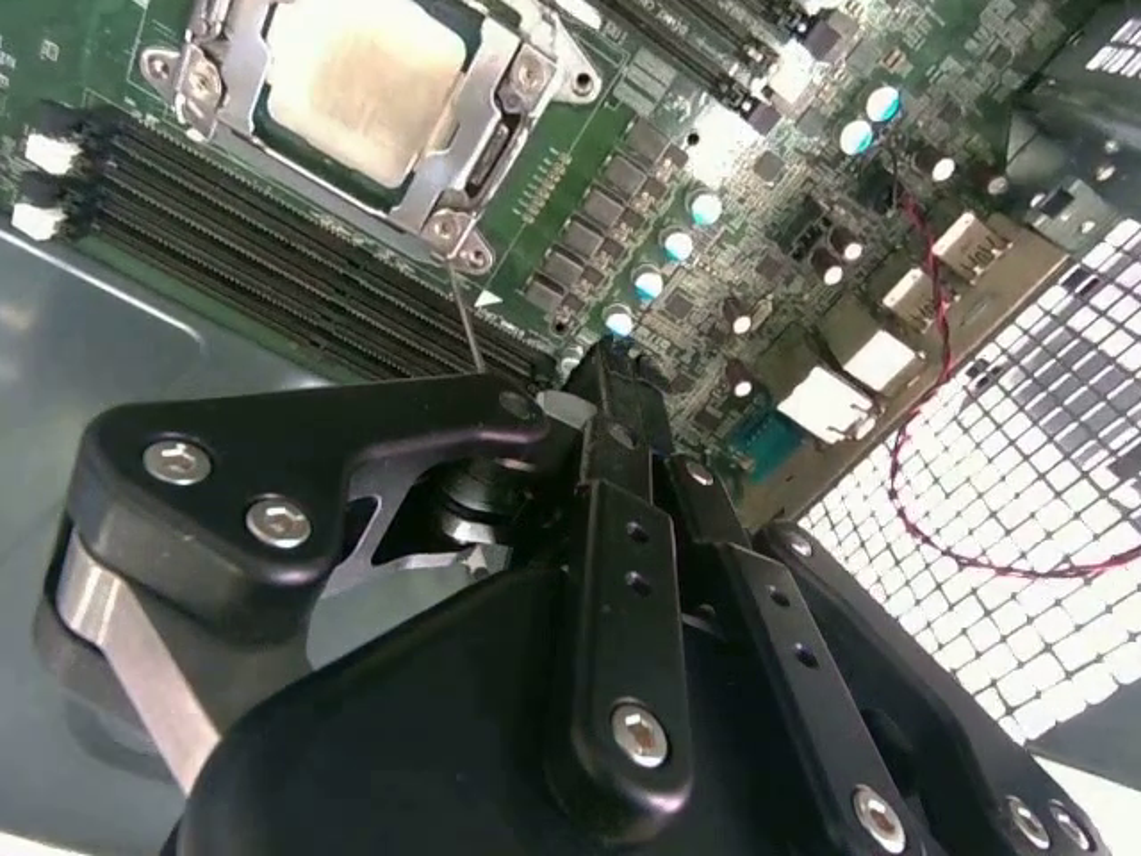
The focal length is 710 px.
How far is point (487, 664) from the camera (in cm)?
7.0
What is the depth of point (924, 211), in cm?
19.0
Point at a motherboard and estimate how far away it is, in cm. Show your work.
Pixel: (667, 177)
Edges: (75, 244), (1017, 244)
Apparent span = 1017 − 75 = 942 px
Actual span ≈ 26.1 cm
Depth = focal length × actual span ÷ apparent span = 710 × 26.1 ÷ 942 = 19.7 cm
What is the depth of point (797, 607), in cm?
9.2
